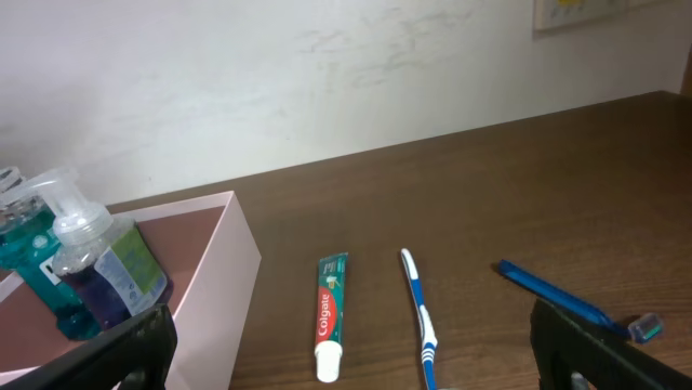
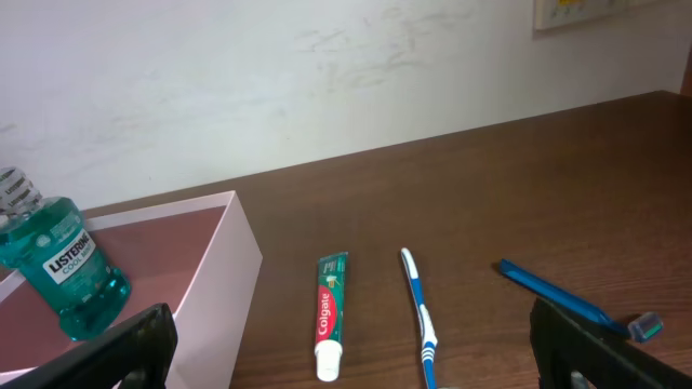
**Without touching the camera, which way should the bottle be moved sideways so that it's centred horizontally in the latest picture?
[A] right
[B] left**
[A] right

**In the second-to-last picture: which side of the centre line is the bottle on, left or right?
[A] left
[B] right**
[A] left

